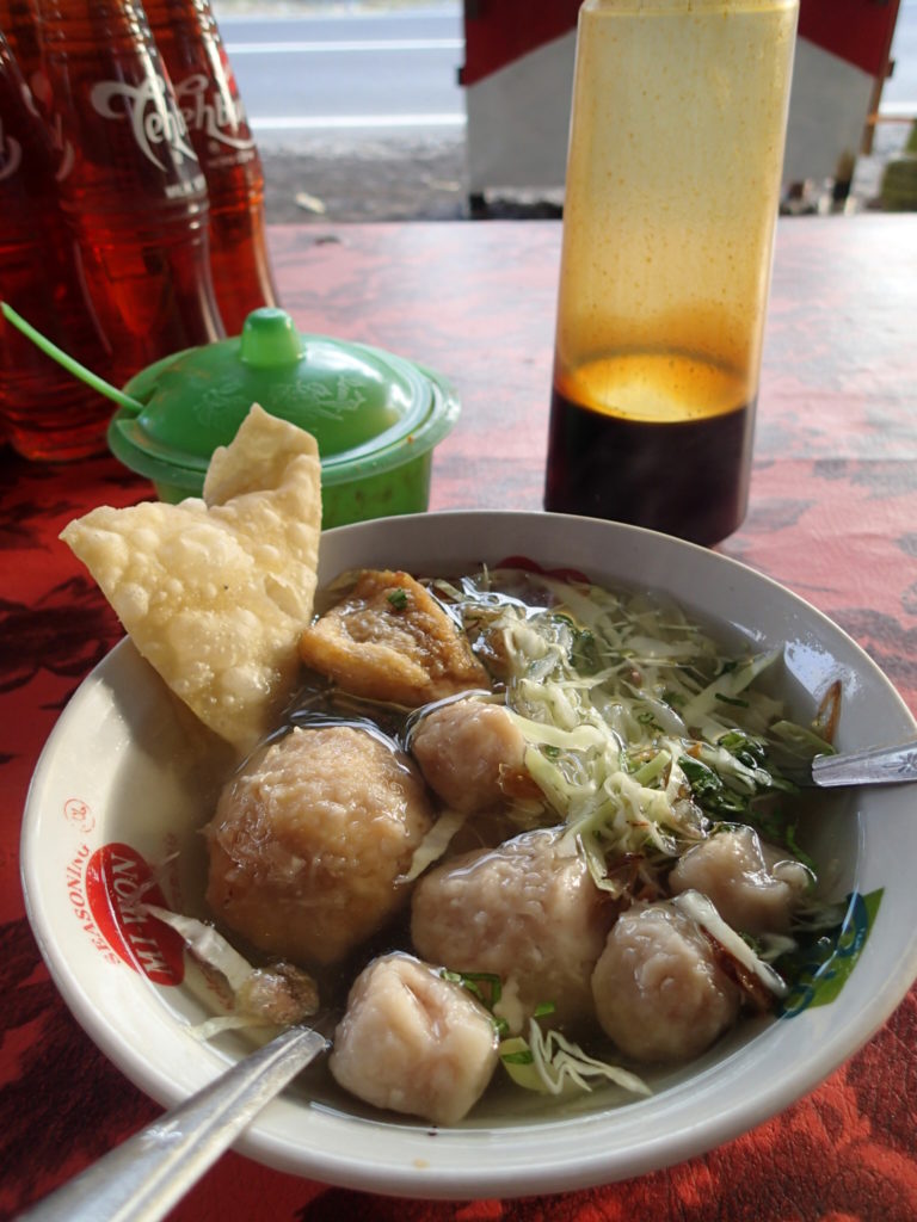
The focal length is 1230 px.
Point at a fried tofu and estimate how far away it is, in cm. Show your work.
Pixel: (393, 643)
Opposite edges: (317, 621), (486, 672)
Size in the image = √((486 - 317)² + (672 - 621)²) = 177 px
Physical size ≈ 4.6 cm
Distance from the camera = focal length × physical size / size in the image = 1230 × 4.6 / 177 = 32.0 cm
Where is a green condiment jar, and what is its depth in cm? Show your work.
Pixel: (299, 390)
Opposite edges: (122, 405), (450, 429)
Size in the image = √((450 - 122)² + (429 - 405)²) = 329 px
Physical size ≈ 9.8 cm
Distance from the camera = focal length × physical size / size in the image = 1230 × 9.8 / 329 = 36.6 cm
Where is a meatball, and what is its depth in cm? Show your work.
Pixel: (317, 844)
Opposite edges: (253, 944), (380, 741)
Size in the image = √((380 - 253)² + (944 - 741)²) = 239 px
Physical size ≈ 5.3 cm
Distance from the camera = focal length × physical size / size in the image = 1230 × 5.3 / 239 = 27.3 cm
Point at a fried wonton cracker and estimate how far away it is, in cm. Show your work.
Pixel: (220, 575)
Opposite edges: (196, 713), (254, 405)
Size in the image = √((254 - 196)² + (713 - 405)²) = 313 px
Physical size ≈ 7.9 cm
Distance from the camera = focal length × physical size / size in the image = 1230 × 7.9 / 313 = 31.0 cm
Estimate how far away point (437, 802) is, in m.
0.29
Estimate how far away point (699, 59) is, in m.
0.32
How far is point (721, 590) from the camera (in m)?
0.32
